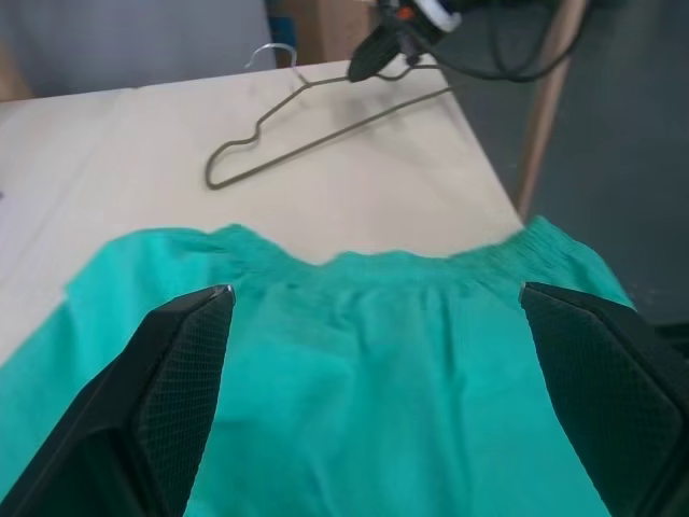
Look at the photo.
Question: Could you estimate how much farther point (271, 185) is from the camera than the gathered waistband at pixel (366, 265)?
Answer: roughly 11.4 centimeters

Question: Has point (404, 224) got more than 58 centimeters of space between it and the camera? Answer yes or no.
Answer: no

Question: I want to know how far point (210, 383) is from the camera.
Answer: roughly 8.6 centimeters

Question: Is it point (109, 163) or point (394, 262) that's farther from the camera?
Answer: point (109, 163)

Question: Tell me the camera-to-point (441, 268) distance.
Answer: roughly 24.8 centimeters

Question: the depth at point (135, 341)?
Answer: roughly 7.2 centimeters

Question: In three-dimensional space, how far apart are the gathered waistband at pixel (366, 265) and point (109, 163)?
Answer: roughly 32.2 centimeters

